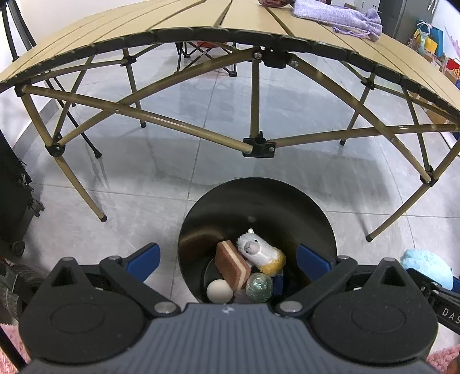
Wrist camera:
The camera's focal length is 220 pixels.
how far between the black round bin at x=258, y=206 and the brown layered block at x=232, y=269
around 14.9 cm
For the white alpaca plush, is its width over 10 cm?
no
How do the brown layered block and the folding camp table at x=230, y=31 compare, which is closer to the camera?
the folding camp table
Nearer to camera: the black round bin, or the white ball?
the black round bin
